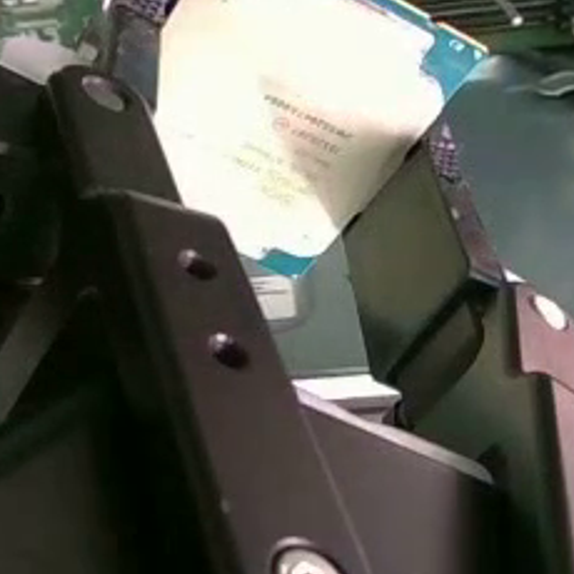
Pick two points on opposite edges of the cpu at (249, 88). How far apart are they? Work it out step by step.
Real size ≈ 4.1 cm
Edges: (159, 39), (393, 168)
Size in the image = √((393 − 159)² + (168 − 39)²) = 267 px
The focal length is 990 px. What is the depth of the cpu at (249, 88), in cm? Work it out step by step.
Depth = focal length × real size / size in the image = 990 × 4.1 / 267 = 15.2 cm
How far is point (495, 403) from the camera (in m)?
0.104
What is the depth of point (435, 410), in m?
0.115
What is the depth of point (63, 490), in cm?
7.0
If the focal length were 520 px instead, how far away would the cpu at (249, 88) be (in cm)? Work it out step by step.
Depth = focal length × real size / size in the image = 520 × 4.1 / 267 = 8.0 cm
